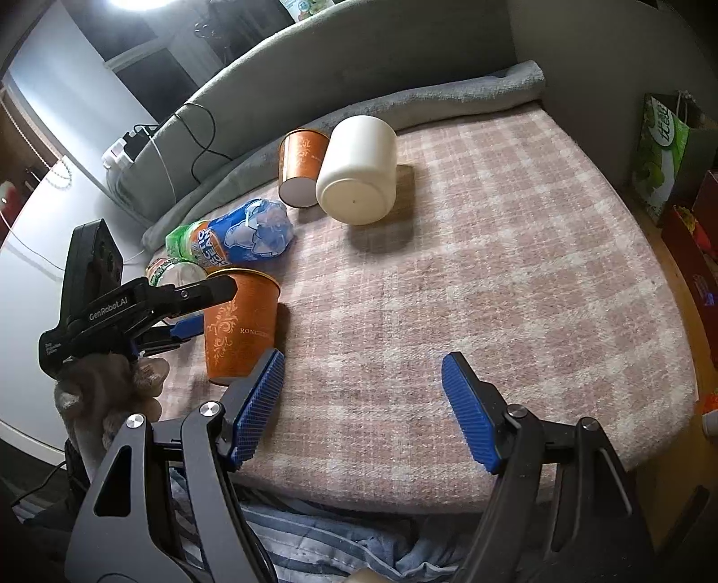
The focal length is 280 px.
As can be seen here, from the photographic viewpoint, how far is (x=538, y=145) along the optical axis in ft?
0.712

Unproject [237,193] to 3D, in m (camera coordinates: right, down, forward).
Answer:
(-0.214, -0.156, 0.429)

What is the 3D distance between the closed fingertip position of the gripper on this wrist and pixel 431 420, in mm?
65

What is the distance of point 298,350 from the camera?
8.57 inches

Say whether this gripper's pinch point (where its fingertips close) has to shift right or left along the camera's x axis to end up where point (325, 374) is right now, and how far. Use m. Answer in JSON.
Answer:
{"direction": "left", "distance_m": 0.028}

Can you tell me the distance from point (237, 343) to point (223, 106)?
373mm

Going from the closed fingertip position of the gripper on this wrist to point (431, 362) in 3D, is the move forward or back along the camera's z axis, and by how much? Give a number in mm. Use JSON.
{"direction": "forward", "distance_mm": 40}

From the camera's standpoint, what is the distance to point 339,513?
165 millimetres

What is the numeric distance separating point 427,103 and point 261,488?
1.425ft

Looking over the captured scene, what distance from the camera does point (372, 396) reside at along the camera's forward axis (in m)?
0.173

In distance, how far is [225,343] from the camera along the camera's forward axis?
18.1cm

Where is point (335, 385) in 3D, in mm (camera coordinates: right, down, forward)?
(-18, 73, 188)

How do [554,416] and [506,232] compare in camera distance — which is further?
[506,232]

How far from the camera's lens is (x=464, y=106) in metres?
0.267

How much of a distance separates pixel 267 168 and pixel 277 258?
18.6 cm

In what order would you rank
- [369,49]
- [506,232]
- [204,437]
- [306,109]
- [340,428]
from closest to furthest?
[204,437], [340,428], [506,232], [369,49], [306,109]

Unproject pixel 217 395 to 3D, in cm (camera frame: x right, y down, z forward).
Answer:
(-14.1, 11.0, 23.0)

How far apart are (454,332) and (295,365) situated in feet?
0.412

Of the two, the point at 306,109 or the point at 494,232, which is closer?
the point at 494,232

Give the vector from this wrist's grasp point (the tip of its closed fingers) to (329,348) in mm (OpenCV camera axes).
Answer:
(-25, 13, 77)

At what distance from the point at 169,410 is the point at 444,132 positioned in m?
0.474

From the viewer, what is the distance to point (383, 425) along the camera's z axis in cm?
15.9

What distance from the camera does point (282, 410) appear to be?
0.641 feet

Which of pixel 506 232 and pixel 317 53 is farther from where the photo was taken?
pixel 317 53

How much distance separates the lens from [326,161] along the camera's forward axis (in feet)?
0.763

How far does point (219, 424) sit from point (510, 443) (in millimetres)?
86

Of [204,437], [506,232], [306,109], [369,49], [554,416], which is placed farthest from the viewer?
[306,109]
